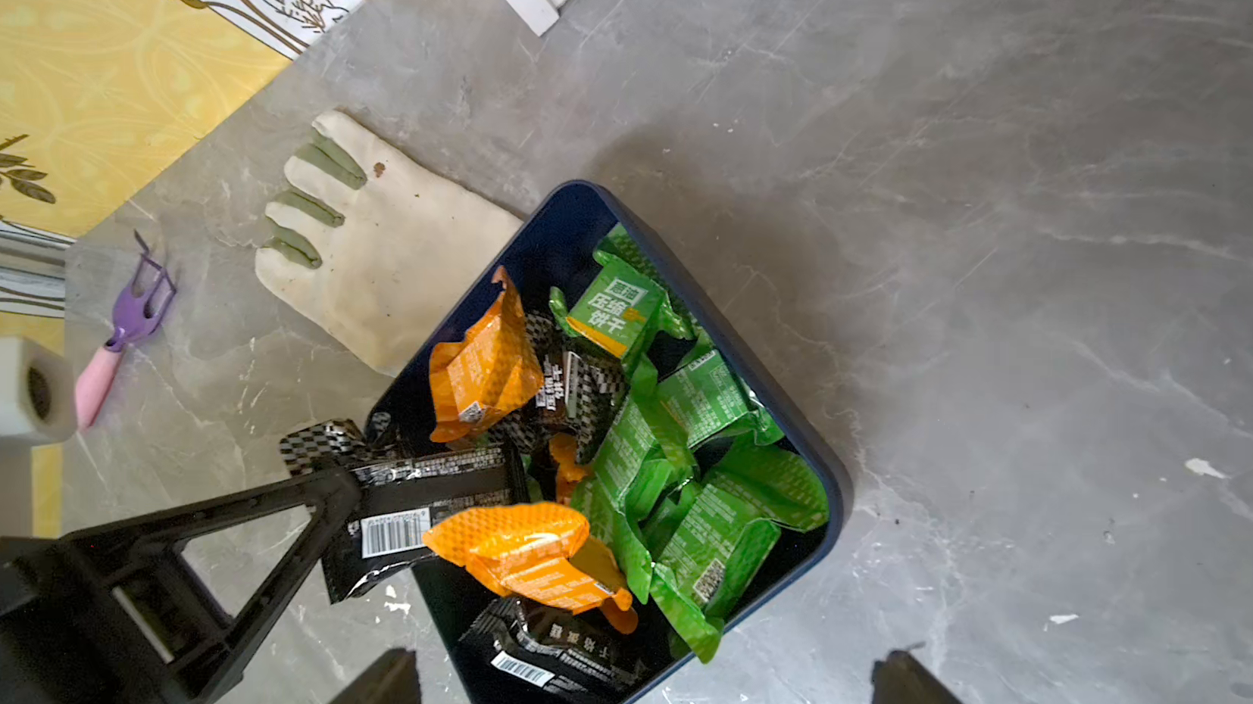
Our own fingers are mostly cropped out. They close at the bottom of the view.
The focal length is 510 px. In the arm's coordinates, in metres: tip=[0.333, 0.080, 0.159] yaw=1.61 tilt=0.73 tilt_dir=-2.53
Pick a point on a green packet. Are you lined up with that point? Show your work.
Green packet: pixel (765, 492)
Going straight down, the gripper lands at: (763, 566)
Gap right in the image: about -0.001 m
Gap up in the image: about 0.025 m
Image right, in the arm's axes = (cos(yaw), sin(yaw)) = (cos(1.61), sin(1.61)) = (-0.039, 0.999)
Image up, in the arm's axes = (-sin(yaw), cos(yaw)) = (-0.999, -0.039)
Move = gap right * image right + gap up * image up = -0.001 * (-0.039, 0.999) + 0.025 * (-0.999, -0.039) = (-0.025, -0.002) m
Goal = tip + move = (0.333, 0.080) + (-0.025, -0.002) = (0.308, 0.078) m
Distance to move = sqrt((-0.025)^2 + (-0.002)^2) = 0.025 m
Lined up (within 0.02 m)? 0.025 >= 0.02, so no
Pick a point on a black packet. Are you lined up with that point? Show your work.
Black packet: pixel (532, 640)
Going straight down, the gripper lands at: (763, 566)
Gap right in the image: about -0.095 m
Gap up in the image: about -0.035 m
Image right, in the arm's axes = (cos(yaw), sin(yaw)) = (cos(1.61), sin(1.61)) = (-0.039, 0.999)
Image up, in the arm's axes = (-sin(yaw), cos(yaw)) = (-0.999, -0.039)
Move = gap right * image right + gap up * image up = -0.095 * (-0.039, 0.999) + (-0.035) * (-0.999, -0.039) = (0.039, -0.094) m
Goal = tip + move = (0.333, 0.080) + (0.039, -0.094) = (0.372, -0.014) m
Distance to move = sqrt(0.039^2 + (-0.094)^2) = 0.102 m
Lined up (within 0.02 m)? 0.102 >= 0.02, so no
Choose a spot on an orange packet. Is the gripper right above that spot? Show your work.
Orange packet: pixel (487, 375)
Going straight down, the gripper lands at: (763, 566)
Gap right in the image: about -0.123 m
Gap up in the image: about 0.073 m
Image right, in the arm's axes = (cos(yaw), sin(yaw)) = (cos(1.61), sin(1.61)) = (-0.039, 0.999)
Image up, in the arm's axes = (-sin(yaw), cos(yaw)) = (-0.999, -0.039)
Move = gap right * image right + gap up * image up = -0.123 * (-0.039, 0.999) + 0.073 * (-0.999, -0.039) = (-0.068, -0.126) m
Goal = tip + move = (0.333, 0.080) + (-0.068, -0.126) = (0.265, -0.046) m
Distance to move = sqrt((-0.068)^2 + (-0.126)^2) = 0.143 m
Lined up (within 0.02 m)? 0.143 >= 0.02, so no
